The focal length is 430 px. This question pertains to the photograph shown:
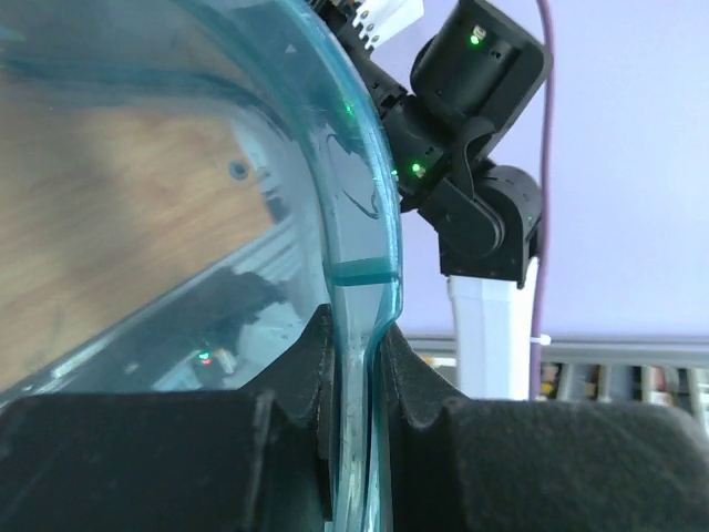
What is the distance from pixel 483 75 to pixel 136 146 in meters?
0.445

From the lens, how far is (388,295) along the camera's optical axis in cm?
11.3

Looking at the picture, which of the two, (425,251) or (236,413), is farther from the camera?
(425,251)

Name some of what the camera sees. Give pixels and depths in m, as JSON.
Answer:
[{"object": "tub", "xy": [166, 166], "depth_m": 0.558}]

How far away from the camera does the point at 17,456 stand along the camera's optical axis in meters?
0.031

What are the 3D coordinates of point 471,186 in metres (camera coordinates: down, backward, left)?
(-0.051, -0.266, -0.068)

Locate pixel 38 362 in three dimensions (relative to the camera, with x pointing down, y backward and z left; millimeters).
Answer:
(93, -427, 323)

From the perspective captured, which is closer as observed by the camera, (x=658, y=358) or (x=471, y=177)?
(x=471, y=177)

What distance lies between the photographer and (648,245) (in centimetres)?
59.7

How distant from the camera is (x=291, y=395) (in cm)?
7.9

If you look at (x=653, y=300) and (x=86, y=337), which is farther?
(x=653, y=300)

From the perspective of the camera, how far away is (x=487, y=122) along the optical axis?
0.258 m

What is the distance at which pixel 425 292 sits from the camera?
750mm

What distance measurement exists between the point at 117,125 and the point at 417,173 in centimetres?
41.1

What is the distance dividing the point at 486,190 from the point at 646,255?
1.532 ft

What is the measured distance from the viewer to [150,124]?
1.772 feet

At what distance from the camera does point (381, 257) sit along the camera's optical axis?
0.366ft

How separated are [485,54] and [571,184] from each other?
16.68 inches
